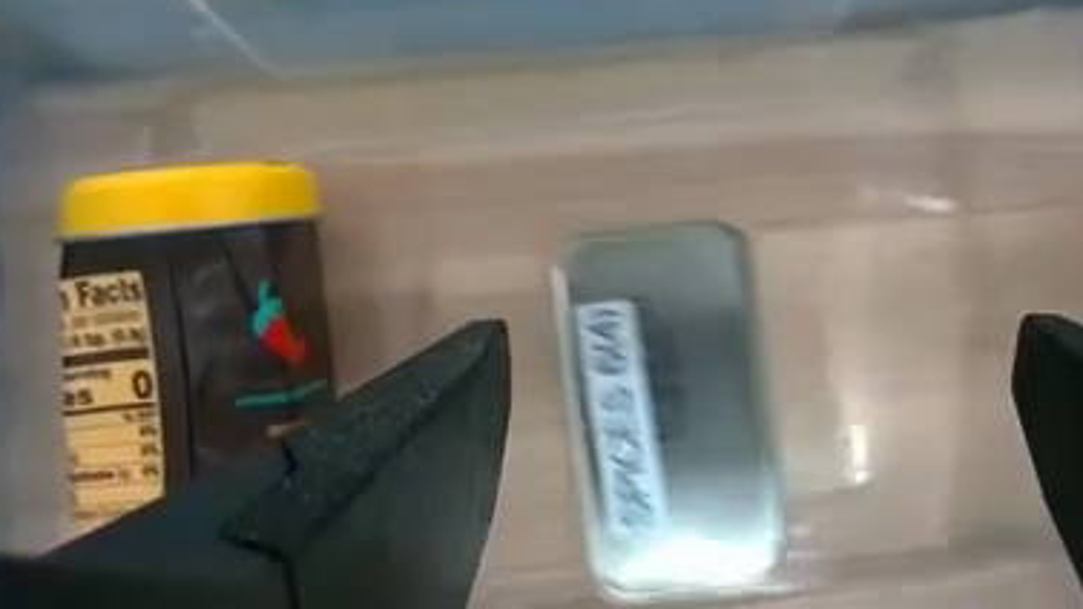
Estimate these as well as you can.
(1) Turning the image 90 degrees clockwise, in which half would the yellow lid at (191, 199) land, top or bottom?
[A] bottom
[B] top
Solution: B
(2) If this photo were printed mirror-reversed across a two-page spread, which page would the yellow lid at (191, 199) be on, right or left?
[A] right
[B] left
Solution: A
